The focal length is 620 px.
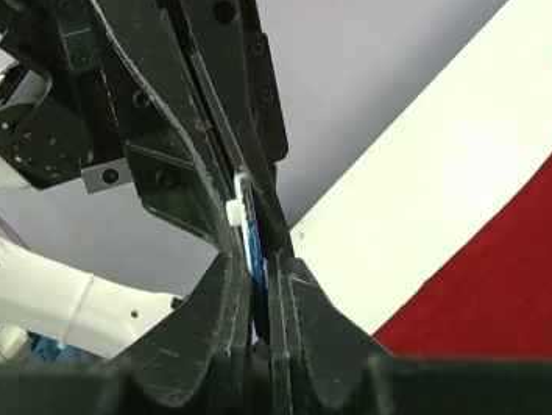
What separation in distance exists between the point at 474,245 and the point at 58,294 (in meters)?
0.350

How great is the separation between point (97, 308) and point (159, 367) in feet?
1.520

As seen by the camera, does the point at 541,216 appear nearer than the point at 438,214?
Yes

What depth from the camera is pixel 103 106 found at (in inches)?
8.99

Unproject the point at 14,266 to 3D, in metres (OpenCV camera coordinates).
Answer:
(-0.215, 0.048, 0.503)

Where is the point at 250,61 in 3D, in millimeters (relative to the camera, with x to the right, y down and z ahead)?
(-10, -54, 223)

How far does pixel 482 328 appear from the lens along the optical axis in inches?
18.58

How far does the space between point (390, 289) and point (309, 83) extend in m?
0.292

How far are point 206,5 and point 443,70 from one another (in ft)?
1.890

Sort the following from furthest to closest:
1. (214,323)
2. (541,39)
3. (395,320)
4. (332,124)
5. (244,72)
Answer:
(332,124) → (541,39) → (395,320) → (244,72) → (214,323)

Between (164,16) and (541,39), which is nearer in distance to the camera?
(164,16)

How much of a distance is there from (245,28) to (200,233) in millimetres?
84

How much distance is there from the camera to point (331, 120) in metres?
0.780

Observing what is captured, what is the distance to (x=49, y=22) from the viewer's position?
28.8cm

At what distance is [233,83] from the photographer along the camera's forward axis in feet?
0.595

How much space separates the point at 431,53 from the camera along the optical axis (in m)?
0.749

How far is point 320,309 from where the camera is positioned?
10.1 cm

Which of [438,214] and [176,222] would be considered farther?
[438,214]

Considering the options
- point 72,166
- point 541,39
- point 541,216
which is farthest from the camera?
point 541,39

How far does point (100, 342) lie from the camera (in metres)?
0.520

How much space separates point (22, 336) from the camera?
1.397 m

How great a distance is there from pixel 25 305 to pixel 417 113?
0.465 metres

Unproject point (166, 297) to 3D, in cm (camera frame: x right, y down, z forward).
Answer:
(-9.7, 7.8, 54.6)
